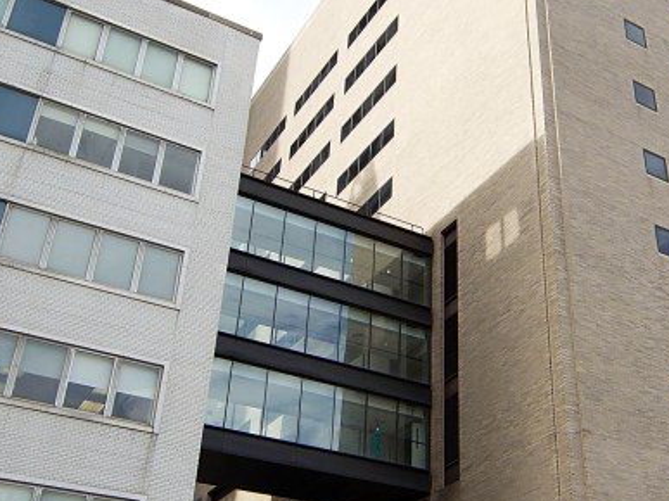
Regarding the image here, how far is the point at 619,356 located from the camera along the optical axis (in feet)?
105

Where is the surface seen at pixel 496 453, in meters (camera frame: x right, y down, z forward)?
(5.34, 6.63, 33.08)

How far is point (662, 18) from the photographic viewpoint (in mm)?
42260

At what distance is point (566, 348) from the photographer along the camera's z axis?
3123cm

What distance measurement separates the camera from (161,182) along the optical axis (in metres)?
30.4

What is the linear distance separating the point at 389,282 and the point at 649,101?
12.6 m

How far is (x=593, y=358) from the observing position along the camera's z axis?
3142cm

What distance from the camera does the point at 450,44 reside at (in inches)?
1753

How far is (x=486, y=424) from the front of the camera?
34.2 metres

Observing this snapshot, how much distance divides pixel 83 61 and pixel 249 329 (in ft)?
33.4

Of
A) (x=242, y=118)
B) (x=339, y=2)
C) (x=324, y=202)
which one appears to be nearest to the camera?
(x=242, y=118)

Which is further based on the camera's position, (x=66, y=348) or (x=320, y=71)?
(x=320, y=71)

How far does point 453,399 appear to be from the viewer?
3698 cm

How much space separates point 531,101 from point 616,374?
36.2ft

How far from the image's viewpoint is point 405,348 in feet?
127

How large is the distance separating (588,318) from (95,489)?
15.5 meters

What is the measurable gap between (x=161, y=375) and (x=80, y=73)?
9.40 m

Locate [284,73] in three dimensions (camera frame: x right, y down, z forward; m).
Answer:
(-3.11, -11.60, 67.15)

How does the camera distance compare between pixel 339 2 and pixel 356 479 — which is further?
pixel 339 2

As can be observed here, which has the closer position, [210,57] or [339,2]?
[210,57]

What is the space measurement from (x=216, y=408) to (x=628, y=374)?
13.1 metres

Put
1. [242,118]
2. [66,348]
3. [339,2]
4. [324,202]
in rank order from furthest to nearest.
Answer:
[339,2] → [324,202] → [242,118] → [66,348]

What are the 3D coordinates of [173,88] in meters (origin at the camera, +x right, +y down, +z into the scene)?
(-4.80, -4.98, 32.09)
